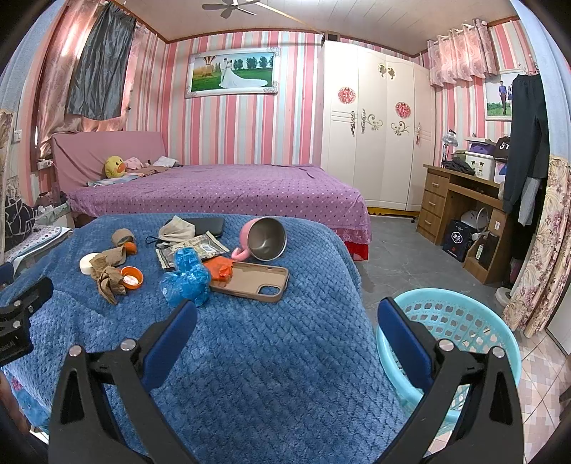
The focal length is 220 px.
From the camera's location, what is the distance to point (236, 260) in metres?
0.379

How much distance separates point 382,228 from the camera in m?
2.167

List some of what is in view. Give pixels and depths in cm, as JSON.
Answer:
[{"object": "blue bag", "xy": [186, 277], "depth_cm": 26.3}, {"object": "orange wrapper", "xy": [220, 268], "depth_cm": 34.9}, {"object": "wooden desk", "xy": [460, 207], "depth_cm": 161.4}, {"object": "turquoise basket", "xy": [453, 325], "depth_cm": 29.3}]

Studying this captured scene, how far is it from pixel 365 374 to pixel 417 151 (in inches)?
115.86

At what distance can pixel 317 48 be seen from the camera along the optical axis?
2.313 metres

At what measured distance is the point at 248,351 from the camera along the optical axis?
0.213 m

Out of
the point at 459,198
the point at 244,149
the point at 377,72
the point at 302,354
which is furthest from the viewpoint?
the point at 244,149

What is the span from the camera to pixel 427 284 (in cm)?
118.9

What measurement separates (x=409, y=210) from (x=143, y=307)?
300.7 centimetres

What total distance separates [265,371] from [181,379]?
87mm

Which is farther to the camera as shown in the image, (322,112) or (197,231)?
(322,112)

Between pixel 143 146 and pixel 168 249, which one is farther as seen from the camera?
pixel 143 146

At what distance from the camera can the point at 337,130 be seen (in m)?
2.254

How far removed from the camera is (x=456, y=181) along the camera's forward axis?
152.9 cm

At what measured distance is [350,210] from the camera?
112.6 cm

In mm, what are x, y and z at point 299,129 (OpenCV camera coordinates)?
(186, -1458, 2810)

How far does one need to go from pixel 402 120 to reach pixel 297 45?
183.5 cm

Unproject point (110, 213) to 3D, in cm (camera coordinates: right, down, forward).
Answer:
(-114.2, -13.5, 109.0)
